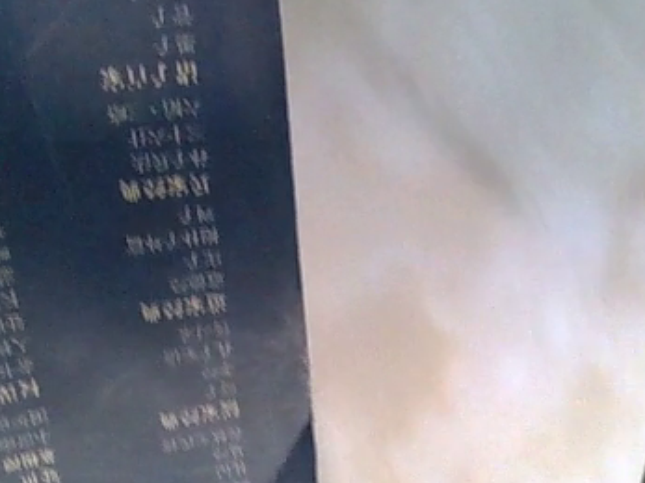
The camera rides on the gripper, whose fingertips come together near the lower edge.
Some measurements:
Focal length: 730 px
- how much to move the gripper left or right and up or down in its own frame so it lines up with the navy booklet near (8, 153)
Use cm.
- Left 3.9cm; up 3.6cm.
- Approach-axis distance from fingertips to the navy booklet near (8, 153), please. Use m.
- 0.016m.
